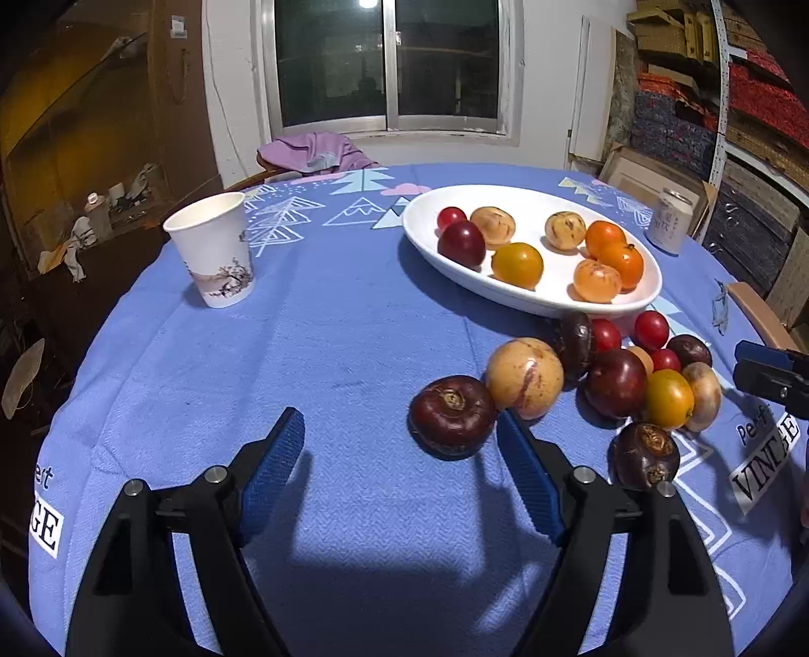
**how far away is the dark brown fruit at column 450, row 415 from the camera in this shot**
13.8 cm

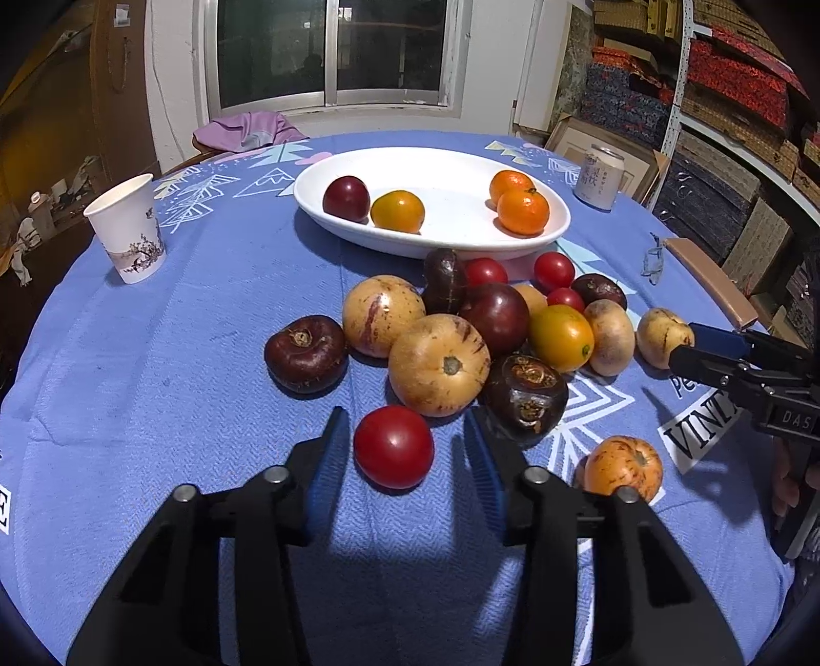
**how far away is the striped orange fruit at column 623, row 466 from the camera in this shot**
9.7 cm

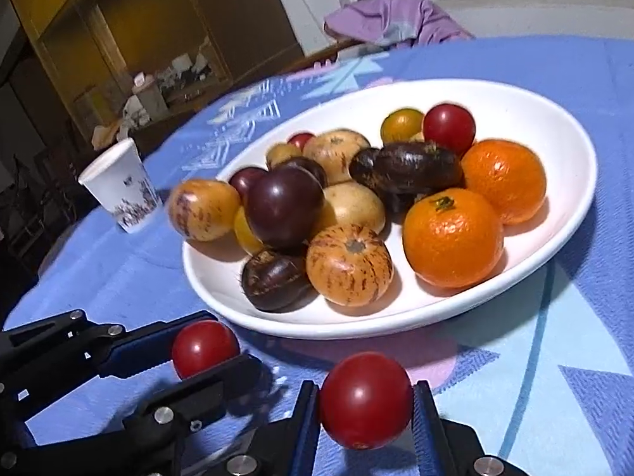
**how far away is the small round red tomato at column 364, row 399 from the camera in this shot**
10.8 cm

